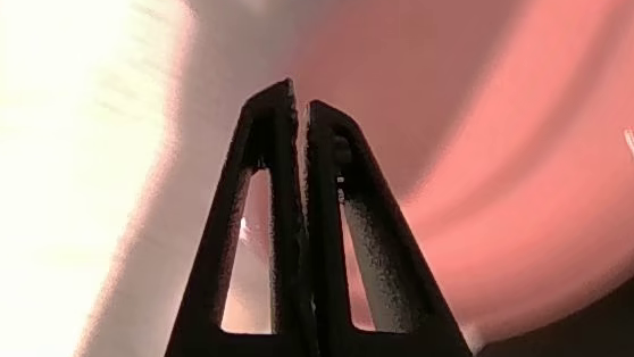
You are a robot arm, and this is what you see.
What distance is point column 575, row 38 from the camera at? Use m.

Roughly 0.307 m

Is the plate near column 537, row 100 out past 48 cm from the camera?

No

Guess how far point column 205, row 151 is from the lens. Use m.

Roughly 0.288 m

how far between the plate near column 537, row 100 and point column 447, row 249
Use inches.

Roughly 3.1 in

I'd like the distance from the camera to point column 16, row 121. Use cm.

Roughly 25.8 cm

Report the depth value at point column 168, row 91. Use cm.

Roughly 26.9 cm

